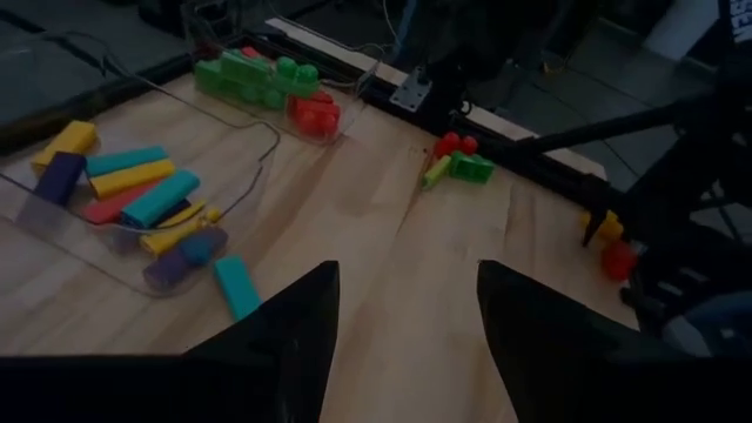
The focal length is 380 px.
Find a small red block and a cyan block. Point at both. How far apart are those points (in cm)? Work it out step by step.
Small red block: at (617, 256), depth ≈ 53.2 cm
Cyan block: at (106, 163), depth ≈ 38.5 cm
Offset in the image plane ≈ 62.5 cm
Depth offset = 53.2 - 38.5 = 14.7 cm
Straight-line distance = sqrt(offset in the image plane^2 + depth offset^2) = sqrt(62.5^2 + 14.7^2) = 64.2 cm
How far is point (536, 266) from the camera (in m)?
0.506
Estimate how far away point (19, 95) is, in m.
0.403
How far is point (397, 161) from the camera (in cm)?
57.6
